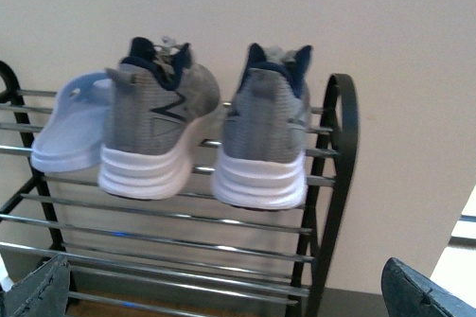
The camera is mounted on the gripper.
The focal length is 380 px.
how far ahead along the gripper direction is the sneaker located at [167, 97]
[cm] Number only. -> 24.6
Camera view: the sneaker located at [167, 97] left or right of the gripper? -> left
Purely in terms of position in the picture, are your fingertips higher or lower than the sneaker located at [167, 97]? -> lower
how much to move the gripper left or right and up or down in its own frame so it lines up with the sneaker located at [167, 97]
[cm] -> left by 3.3; down by 3.1
